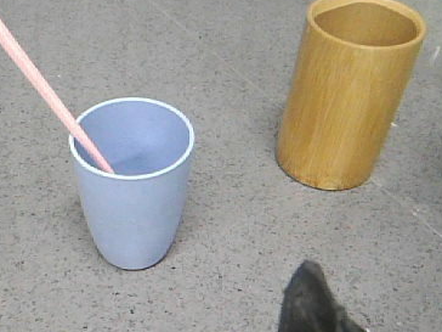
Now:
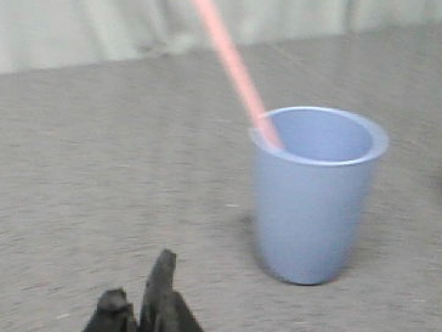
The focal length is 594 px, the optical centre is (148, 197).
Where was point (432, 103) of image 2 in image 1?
[265, 28]
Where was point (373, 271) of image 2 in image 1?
[201, 243]
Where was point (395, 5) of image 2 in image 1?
out of view
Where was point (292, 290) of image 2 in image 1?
[126, 278]
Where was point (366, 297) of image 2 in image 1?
[194, 273]
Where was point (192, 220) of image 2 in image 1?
[28, 211]
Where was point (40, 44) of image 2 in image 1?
out of view
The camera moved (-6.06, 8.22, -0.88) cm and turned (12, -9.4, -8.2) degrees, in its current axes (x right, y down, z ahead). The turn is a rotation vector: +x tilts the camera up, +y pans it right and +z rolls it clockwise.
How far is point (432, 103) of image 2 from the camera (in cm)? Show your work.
Same point in image 1: (265, 28)
Lens distortion: small
With the camera's turn undone = (265, 28) rotated by (-12, 9.4, 8.2) degrees = (379, 177)
Parallax in y = 177 − 103 = 74 px
Pixels from centre = 177 − 197 = -20 px
Depth = (focal length × move down − pixels from centre × move ahead) ÷ parallax = (594 × 8.22 − (-20) × (-0.88)) ÷ 74 = (4882.68 − 17.6) ÷ 74 = 4865.08 ÷ 74 = 65.7 cm
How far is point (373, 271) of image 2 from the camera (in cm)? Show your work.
Same point in image 1: (201, 243)
Lens distortion: small
With the camera's turn undone = (201, 243) rotated by (-12, 9.4, 8.2) degrees = (289, 390)
Parallax in y = 390 − 271 = 119 px
Pixels from centre = 390 − 197 = 193 px
Depth = (focal length × move down − pixels from centre × move ahead) ÷ parallax = (594 × 8.22 − 193 × (-0.88)) ÷ 119 = (4882.68 − (-169.84)) ÷ 119 = 5052.52 ÷ 119 = 42.5 cm
